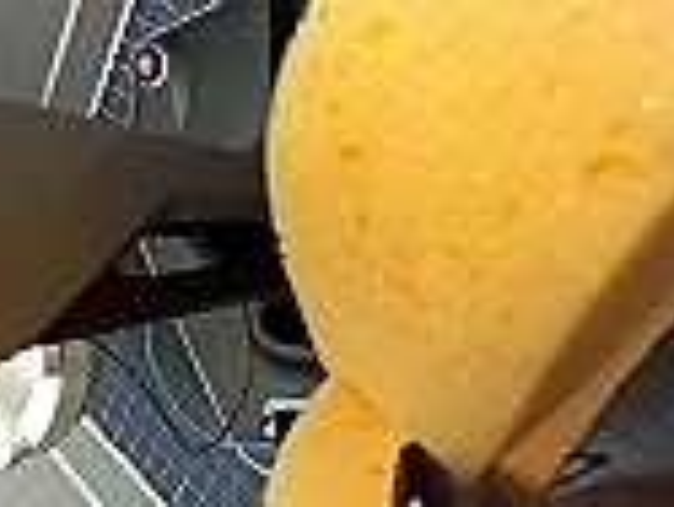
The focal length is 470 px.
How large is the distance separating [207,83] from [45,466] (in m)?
0.928

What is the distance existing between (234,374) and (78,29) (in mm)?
844

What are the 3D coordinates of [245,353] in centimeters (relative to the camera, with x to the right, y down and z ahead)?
(-9.9, 10.8, 51.3)

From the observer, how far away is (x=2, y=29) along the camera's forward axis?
870mm

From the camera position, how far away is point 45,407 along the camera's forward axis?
0.531 meters

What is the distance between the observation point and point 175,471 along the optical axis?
3.385 feet

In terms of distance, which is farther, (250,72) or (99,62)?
(99,62)

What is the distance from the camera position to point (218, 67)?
1.877 feet

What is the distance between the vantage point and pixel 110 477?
1076 mm

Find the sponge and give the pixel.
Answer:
(514, 202)

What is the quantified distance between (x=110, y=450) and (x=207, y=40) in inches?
38.93

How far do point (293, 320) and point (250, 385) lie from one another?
0.084 metres

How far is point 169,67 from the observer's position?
23.71 inches

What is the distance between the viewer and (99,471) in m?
1.075

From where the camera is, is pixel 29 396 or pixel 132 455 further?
pixel 132 455

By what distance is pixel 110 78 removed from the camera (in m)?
1.059

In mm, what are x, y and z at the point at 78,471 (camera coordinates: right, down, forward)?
(-572, 484, 1047)
